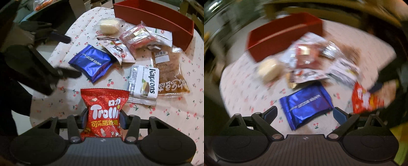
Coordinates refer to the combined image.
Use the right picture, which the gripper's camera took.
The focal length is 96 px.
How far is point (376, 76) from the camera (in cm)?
22.5
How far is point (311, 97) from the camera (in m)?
0.207
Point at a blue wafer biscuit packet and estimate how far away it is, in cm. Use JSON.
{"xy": [307, 106], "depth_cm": 19.8}
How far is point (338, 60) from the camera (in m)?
0.243
